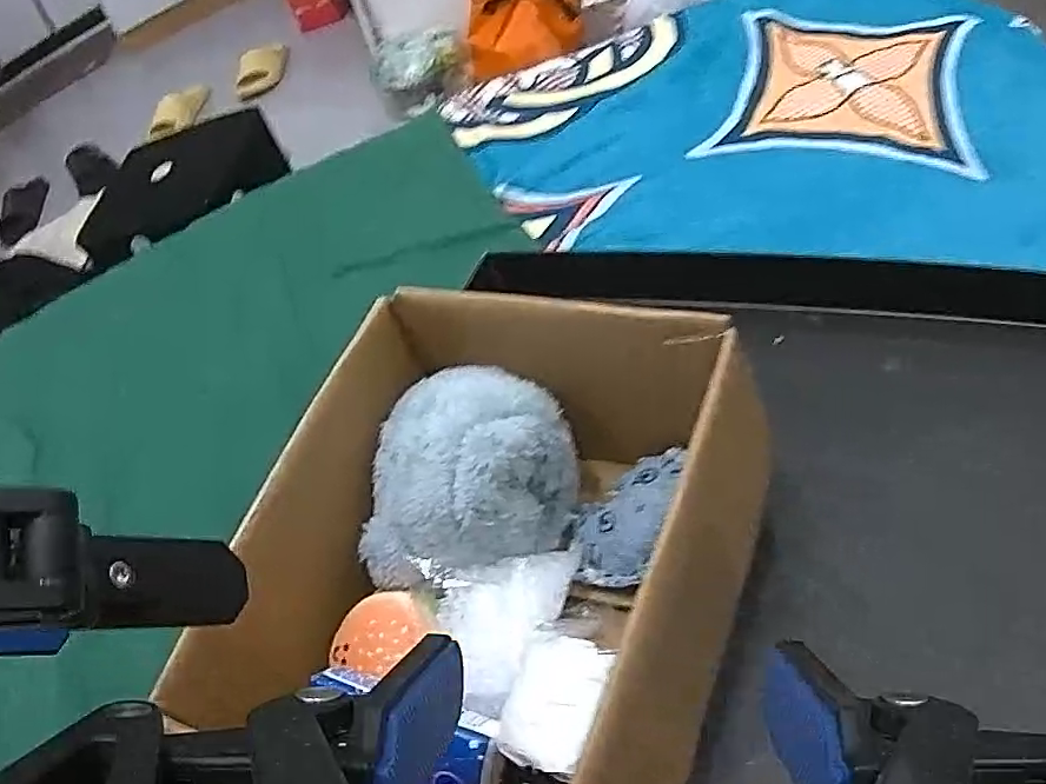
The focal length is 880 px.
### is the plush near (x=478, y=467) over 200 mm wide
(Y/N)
N

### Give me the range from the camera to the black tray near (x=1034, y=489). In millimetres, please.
346 mm

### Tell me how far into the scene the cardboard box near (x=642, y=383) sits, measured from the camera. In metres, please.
0.349 m

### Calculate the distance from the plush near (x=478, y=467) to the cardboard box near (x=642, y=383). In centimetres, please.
7.8 cm

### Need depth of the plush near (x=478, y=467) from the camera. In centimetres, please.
31.1 cm

